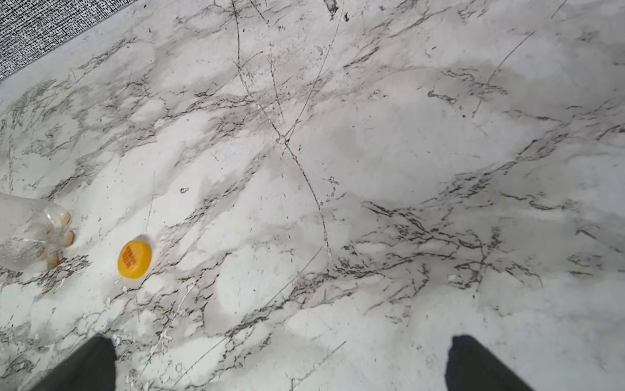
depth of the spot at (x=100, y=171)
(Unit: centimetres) 34.1
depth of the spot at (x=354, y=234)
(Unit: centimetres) 23.0
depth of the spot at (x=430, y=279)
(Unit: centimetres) 20.8
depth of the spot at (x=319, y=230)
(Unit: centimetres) 23.9
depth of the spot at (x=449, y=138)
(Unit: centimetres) 22.7
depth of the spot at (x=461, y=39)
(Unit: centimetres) 24.4
